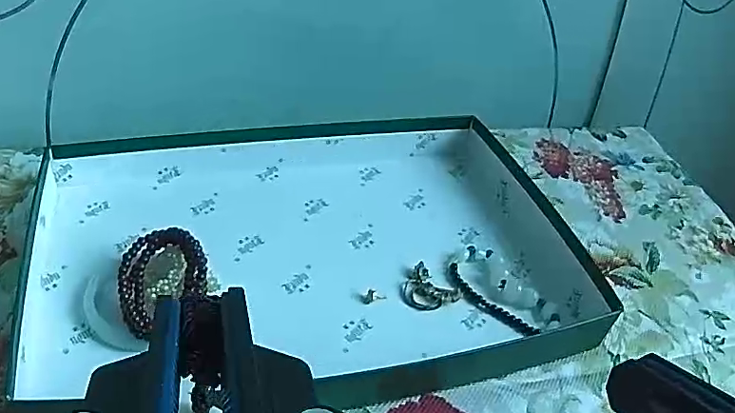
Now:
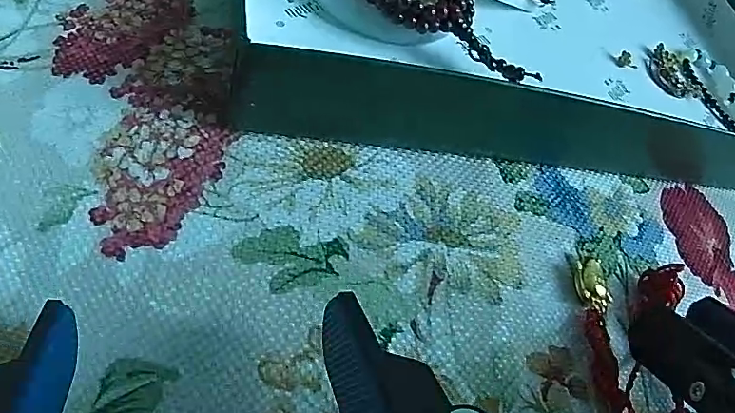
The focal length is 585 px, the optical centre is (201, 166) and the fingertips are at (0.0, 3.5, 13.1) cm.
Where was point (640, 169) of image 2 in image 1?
[363, 401]
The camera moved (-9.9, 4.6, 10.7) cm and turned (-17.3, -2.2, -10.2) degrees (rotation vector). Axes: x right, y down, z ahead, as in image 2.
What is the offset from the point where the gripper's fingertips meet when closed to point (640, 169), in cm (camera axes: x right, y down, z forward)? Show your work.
In image 1: (363, 401)
Lens distortion: too large to triangulate
Depth by eye ~ 18.0 cm
Right of the camera ~ 17.1 cm
Down from the camera ~ 0.1 cm
Offset = (right, down, depth) - fingertips = (17.1, 0.1, 18.0) - (0.0, 3.5, 13.1) = (17.1, -3.4, 4.9) cm
Would closing now pinch that exact spot? no
